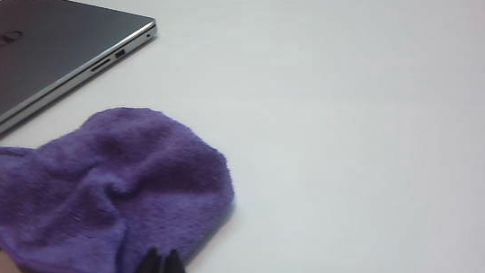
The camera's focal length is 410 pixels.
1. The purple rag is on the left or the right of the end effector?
With the gripper as reference, the purple rag sits to the left.
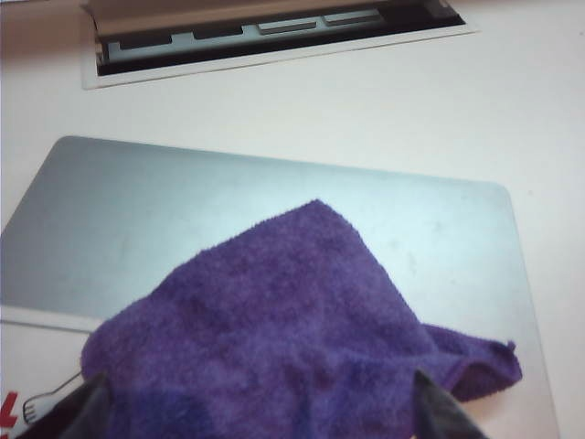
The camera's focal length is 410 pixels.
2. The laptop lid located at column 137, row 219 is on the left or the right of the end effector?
With the gripper as reference, the laptop lid located at column 137, row 219 sits to the left.
